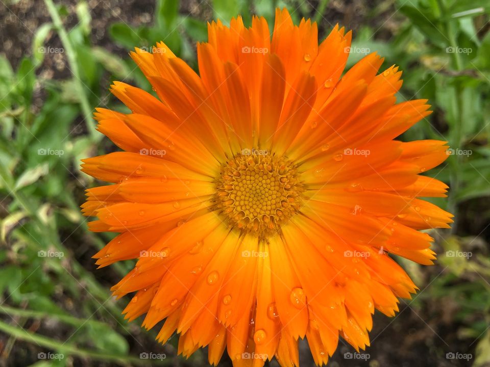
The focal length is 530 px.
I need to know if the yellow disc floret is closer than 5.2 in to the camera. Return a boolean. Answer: true
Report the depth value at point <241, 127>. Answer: 3.5 in
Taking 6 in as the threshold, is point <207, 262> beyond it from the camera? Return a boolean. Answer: false
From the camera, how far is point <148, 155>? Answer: 3.2 in
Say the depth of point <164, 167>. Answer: 3.3 in
